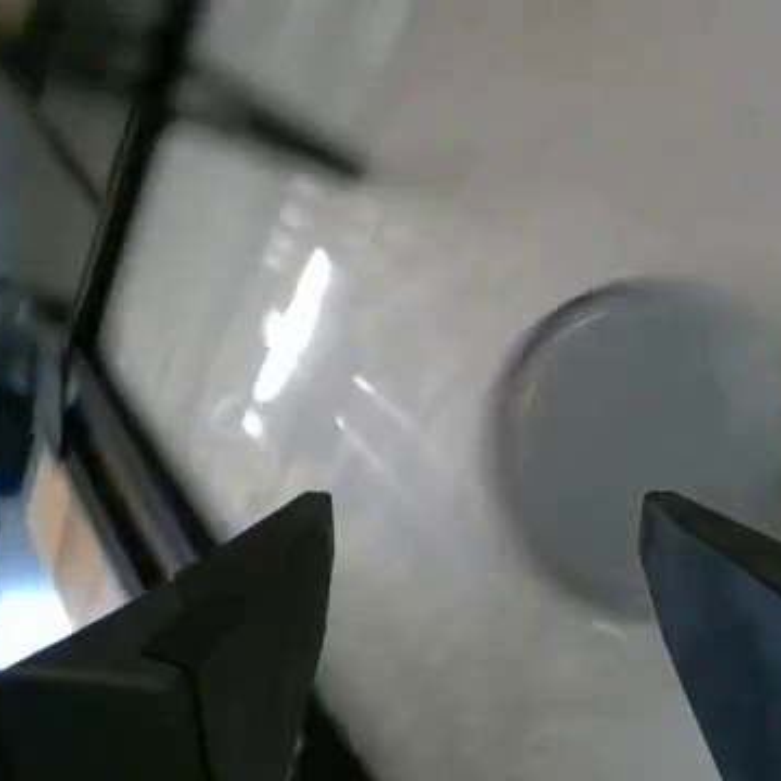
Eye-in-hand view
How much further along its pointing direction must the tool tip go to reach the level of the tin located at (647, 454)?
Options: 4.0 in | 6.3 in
4.0 in
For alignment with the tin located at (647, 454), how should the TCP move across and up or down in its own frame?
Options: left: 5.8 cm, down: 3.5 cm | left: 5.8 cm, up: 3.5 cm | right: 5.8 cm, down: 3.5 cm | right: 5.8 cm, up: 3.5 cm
right: 5.8 cm, down: 3.5 cm
